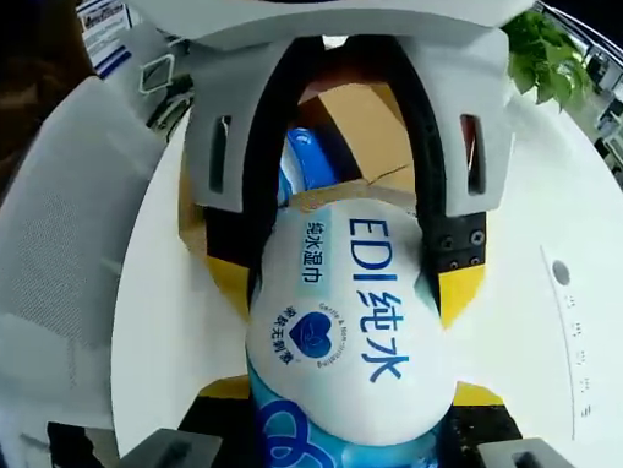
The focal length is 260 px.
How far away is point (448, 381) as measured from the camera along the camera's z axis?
66 mm

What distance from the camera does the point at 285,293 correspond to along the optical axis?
89 millimetres

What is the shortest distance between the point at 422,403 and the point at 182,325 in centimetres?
24.3

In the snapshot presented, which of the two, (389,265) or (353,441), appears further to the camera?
(389,265)

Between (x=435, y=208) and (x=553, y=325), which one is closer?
(x=435, y=208)

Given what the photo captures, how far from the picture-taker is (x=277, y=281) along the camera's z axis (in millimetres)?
93

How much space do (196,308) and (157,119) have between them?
2.225 m

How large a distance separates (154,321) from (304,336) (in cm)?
24.0

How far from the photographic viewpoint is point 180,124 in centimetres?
41.7

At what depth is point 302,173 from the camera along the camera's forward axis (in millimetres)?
244

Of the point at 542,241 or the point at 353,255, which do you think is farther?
the point at 542,241

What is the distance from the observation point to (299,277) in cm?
9.1

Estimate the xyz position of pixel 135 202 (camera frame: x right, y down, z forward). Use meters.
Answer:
(-0.287, -0.057, 0.346)

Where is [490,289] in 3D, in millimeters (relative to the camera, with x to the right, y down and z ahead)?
(197, 59, 233)

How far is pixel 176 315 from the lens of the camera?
0.779ft

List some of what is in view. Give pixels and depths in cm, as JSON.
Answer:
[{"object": "brown cardboard shoe box", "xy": [355, 129], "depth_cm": 24.8}]

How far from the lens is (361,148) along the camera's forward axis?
0.224m

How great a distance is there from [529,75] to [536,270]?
1.301 ft
